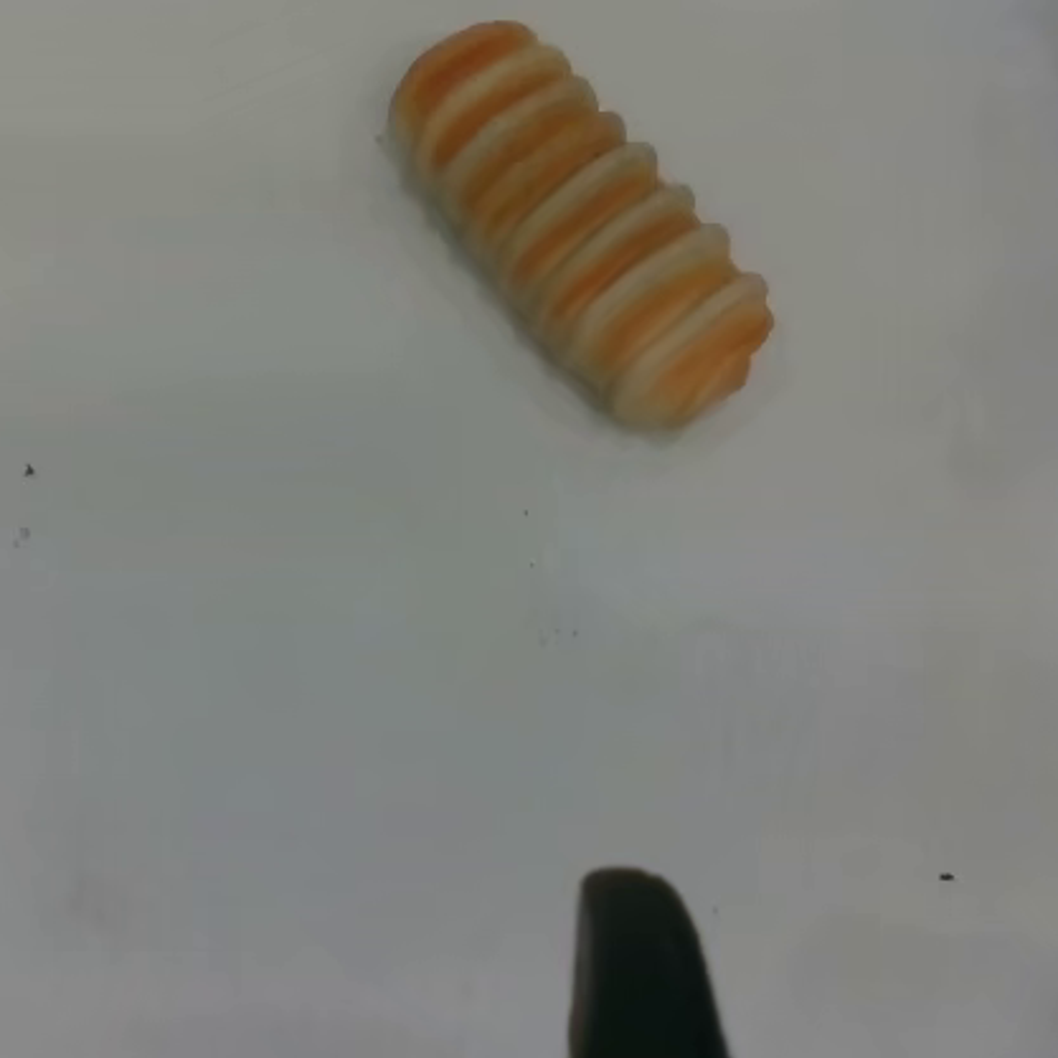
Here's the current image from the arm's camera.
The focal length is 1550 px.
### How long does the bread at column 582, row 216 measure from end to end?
14.6 cm

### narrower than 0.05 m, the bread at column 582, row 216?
no

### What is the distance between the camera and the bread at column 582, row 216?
47.2 cm

